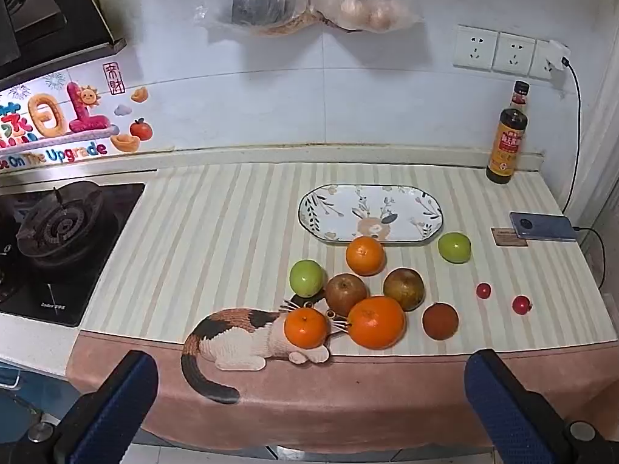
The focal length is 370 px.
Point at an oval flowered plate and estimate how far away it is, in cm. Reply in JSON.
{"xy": [371, 212], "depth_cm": 73.7}
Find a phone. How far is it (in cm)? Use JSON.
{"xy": [543, 228], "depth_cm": 68.6}
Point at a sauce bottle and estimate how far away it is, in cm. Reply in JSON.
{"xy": [508, 136], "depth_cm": 70.5}
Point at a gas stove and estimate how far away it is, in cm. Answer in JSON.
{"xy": [34, 243], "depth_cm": 69.0}
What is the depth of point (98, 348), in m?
0.554
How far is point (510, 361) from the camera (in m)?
0.507
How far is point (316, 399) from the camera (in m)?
0.497
